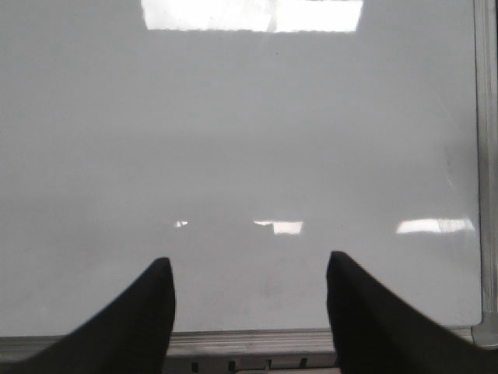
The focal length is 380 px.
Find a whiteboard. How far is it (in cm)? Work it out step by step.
Position in the image: (237, 155)
Opposite edges: (240, 30), (240, 329)
Span in pixels = 329 - 30 = 299 px
Actual span ≈ 24.6 cm
Depth = focal length * actual span / span in pixels = 380 * 24.6 / 299 = 31.3 cm
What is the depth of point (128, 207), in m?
0.307
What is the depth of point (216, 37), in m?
0.317
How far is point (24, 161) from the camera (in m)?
0.301
